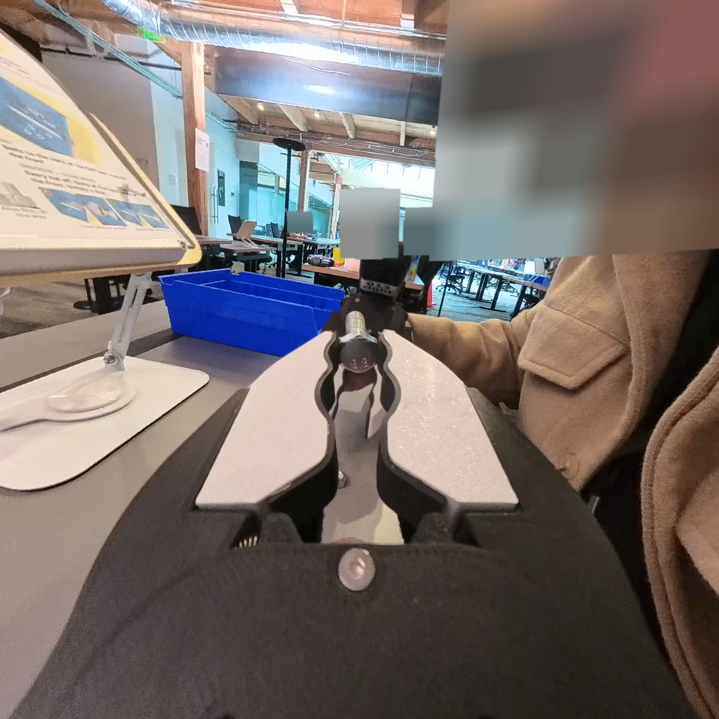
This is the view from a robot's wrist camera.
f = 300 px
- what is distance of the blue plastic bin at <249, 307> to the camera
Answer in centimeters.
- The depth is 50 cm.
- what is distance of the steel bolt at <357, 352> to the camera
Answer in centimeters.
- The depth is 12 cm.
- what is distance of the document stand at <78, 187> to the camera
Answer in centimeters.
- The depth is 30 cm.
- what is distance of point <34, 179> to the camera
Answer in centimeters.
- The depth is 26 cm.
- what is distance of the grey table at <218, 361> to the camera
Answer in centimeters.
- The depth is 48 cm.
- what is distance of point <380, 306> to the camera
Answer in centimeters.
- The depth is 33 cm.
